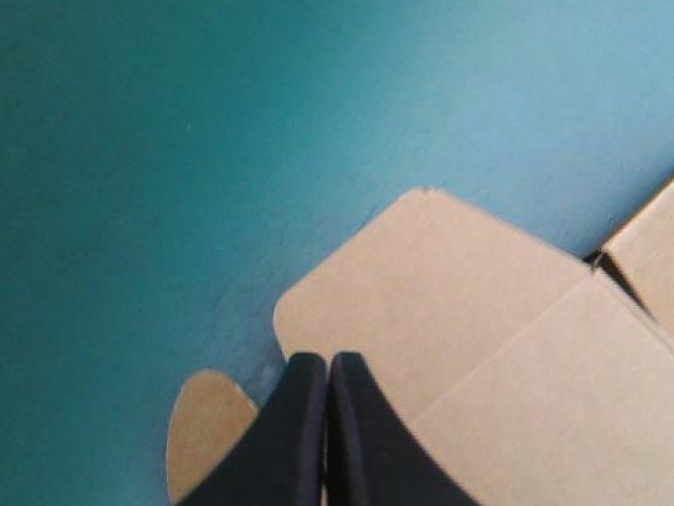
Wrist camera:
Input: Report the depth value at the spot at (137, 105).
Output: 0.467 m
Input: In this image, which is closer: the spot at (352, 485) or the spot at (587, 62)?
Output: The spot at (352, 485)
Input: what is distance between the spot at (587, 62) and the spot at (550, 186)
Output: 0.105 m
